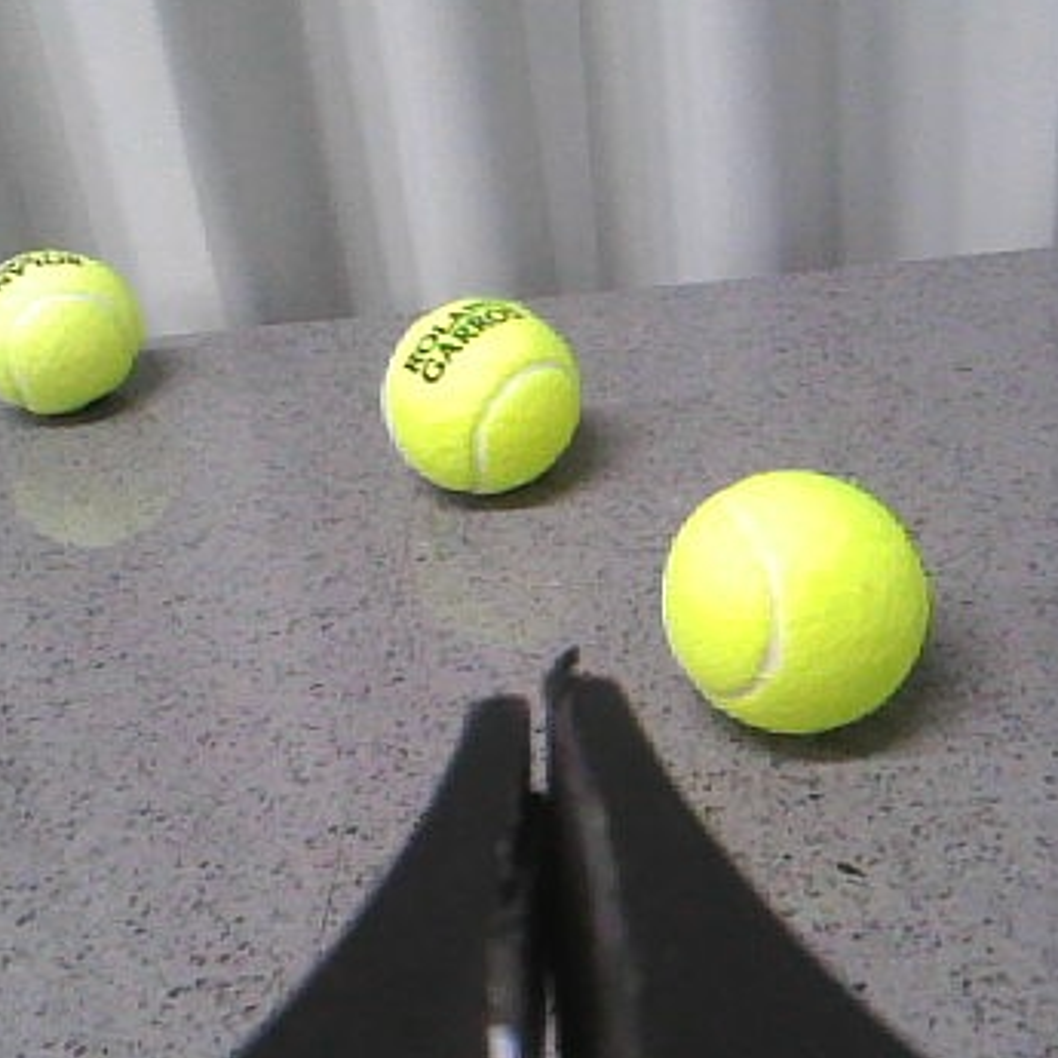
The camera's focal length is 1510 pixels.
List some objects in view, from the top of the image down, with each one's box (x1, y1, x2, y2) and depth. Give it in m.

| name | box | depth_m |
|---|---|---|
| yellow tennis ball | [380, 297, 583, 494] | 0.491 |
| yellow tennis ball | [662, 472, 932, 733] | 0.362 |

